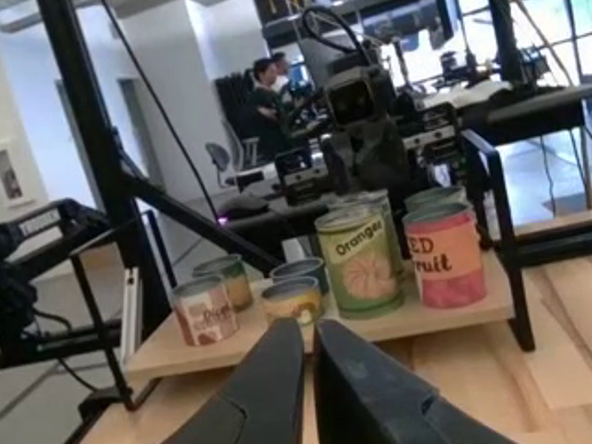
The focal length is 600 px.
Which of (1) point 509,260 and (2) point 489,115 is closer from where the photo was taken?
(1) point 509,260

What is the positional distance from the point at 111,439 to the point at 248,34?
17.684 feet

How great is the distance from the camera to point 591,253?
73.0cm

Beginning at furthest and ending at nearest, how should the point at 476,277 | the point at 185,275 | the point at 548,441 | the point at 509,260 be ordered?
the point at 185,275 > the point at 476,277 > the point at 509,260 > the point at 548,441

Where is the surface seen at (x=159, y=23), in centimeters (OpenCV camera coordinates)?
(-126.1, -182.8, 548.0)

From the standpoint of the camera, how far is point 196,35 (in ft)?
18.091

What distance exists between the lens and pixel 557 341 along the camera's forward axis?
0.543 meters

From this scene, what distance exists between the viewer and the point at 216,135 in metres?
5.657

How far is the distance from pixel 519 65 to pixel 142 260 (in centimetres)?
98.3

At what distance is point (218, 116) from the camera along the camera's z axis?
5.636 meters

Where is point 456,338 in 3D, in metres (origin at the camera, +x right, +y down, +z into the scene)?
(0.157, 0.115, 0.598)

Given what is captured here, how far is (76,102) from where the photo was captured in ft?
2.414

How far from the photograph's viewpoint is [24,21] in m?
5.276

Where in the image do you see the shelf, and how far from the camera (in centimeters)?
[408, 317], 56.5 centimeters

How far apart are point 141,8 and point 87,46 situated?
511.4cm

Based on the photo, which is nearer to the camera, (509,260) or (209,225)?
(509,260)

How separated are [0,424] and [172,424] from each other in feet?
8.895

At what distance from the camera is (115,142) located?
758 mm
